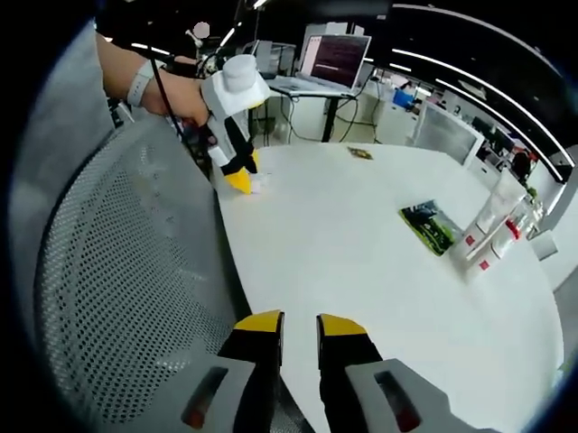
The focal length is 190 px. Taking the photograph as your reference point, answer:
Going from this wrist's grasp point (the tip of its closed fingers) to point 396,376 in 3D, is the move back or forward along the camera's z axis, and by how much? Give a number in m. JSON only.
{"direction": "back", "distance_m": 0.086}

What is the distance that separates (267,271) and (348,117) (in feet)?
12.121

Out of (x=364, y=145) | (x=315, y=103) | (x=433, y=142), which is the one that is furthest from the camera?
(x=315, y=103)

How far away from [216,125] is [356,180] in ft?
0.905

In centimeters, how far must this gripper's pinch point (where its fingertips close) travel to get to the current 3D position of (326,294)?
7.5

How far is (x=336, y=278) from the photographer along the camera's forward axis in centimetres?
21.3

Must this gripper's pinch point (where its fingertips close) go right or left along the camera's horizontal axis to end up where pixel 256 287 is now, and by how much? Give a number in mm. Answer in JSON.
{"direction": "left", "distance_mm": 59}

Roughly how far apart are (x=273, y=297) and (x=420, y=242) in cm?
24.9

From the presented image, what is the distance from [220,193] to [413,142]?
1.275m

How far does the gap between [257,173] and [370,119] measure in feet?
12.080

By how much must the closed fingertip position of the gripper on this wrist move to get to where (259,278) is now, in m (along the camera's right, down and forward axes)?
(-0.056, 0.002, 0.072)

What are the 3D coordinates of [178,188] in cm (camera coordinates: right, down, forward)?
(-14.3, -4.3, 18.7)

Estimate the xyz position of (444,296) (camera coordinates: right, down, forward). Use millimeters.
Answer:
(211, 103, 208)

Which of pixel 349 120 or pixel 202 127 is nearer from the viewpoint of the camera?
pixel 202 127

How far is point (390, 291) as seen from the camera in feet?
0.683

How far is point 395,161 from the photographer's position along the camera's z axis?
484mm

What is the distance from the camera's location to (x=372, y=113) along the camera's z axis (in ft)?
9.767

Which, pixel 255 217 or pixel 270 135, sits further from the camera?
pixel 270 135

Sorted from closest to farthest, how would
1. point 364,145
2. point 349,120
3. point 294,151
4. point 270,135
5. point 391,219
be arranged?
point 391,219 < point 294,151 < point 364,145 < point 270,135 < point 349,120

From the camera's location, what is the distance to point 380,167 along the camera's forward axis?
0.433m

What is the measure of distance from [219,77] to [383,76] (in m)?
5.842

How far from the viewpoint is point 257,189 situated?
0.985 ft

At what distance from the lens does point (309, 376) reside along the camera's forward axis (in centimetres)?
13.5

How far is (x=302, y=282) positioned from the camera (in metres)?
0.204

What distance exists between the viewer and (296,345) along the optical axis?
156 millimetres

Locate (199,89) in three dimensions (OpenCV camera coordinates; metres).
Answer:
(-0.127, -0.171, 0.167)

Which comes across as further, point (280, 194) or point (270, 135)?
point (270, 135)
